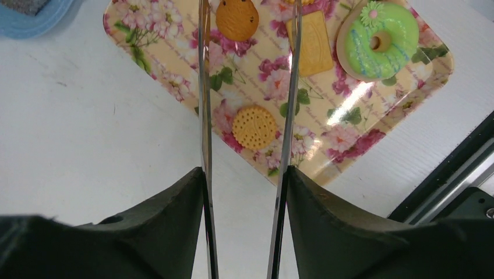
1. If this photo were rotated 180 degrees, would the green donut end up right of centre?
no
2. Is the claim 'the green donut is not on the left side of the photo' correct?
yes
